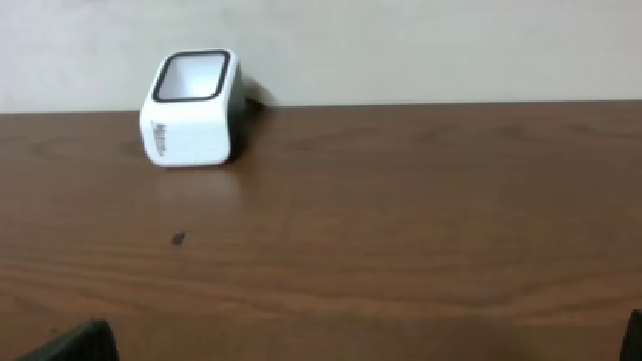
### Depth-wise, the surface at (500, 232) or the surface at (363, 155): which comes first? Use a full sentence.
Between the surface at (500, 232) and the surface at (363, 155), the one that comes first in depth is the surface at (500, 232).

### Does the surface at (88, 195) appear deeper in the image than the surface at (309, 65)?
no

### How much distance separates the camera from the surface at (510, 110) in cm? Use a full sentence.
The distance from the camera to the surface at (510, 110) is 56.6 cm.

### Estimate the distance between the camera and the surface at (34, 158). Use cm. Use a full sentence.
The surface at (34, 158) has a depth from the camera of 57.8 cm.

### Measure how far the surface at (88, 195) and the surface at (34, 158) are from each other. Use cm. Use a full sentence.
A straight line from the surface at (88, 195) to the surface at (34, 158) would be 13.3 cm long.

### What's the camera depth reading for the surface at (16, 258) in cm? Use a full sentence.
The camera is separated from the surface at (16, 258) by 41.9 cm.

